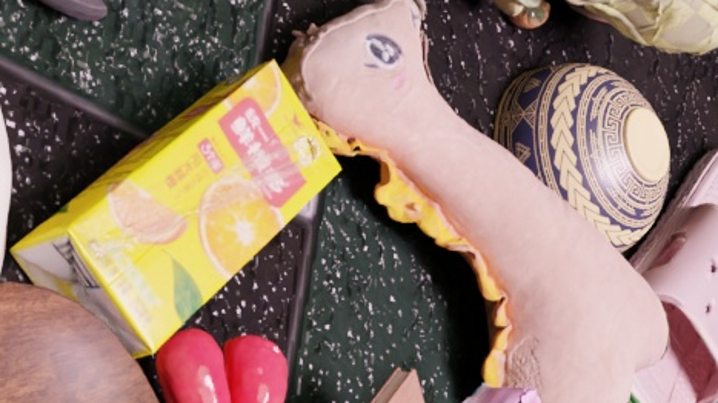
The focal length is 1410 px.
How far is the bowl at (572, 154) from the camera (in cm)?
76.8
